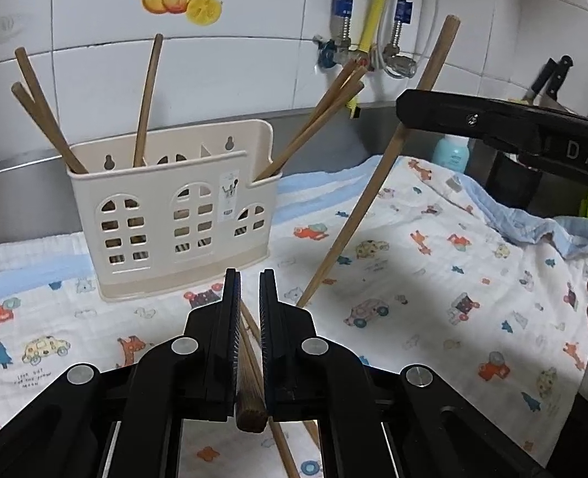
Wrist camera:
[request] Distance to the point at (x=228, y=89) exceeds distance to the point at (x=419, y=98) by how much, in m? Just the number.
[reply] 0.262
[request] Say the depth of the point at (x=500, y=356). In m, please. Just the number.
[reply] 0.307
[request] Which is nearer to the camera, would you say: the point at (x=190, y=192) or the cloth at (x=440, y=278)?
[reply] point at (x=190, y=192)
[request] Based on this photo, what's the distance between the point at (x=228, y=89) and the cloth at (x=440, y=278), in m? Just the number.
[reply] 0.363
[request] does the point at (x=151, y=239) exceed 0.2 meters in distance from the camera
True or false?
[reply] true
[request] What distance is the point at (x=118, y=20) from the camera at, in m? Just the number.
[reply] 0.261
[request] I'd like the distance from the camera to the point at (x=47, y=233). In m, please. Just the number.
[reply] 0.312
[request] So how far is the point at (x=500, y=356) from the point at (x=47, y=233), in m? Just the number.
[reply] 0.525
